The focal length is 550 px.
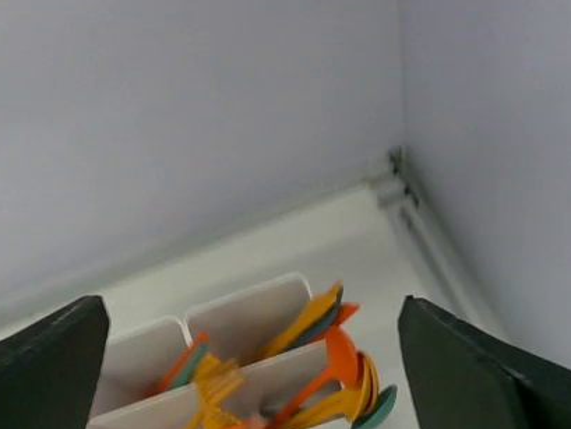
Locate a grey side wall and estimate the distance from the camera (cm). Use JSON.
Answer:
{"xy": [561, 109], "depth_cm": 31.5}

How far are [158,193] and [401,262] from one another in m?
0.25

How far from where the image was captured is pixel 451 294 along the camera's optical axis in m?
0.54

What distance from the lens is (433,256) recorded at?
0.56 meters

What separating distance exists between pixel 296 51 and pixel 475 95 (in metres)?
0.15

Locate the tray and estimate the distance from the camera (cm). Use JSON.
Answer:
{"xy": [251, 309], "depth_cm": 42.6}

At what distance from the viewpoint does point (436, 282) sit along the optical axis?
54.2cm

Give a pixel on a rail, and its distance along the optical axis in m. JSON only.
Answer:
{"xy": [420, 229], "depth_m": 0.581}

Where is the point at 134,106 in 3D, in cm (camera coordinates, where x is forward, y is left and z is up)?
(46.4, 12.9, 9.1)

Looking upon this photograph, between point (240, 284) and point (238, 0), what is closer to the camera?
point (238, 0)

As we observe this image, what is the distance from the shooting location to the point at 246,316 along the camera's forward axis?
1.414 ft

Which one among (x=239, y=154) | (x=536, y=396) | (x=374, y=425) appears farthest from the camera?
(x=239, y=154)

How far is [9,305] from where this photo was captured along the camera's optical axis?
60.8 centimetres

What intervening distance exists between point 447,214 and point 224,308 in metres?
0.27

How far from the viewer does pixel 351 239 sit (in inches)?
22.31

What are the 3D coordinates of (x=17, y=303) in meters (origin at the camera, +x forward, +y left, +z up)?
(0.608, 0.308, -0.103)

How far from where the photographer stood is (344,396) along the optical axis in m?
0.38

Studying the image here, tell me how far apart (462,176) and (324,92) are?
147 millimetres

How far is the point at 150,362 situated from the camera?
1.432 feet

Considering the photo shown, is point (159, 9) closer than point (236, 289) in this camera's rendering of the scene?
Yes
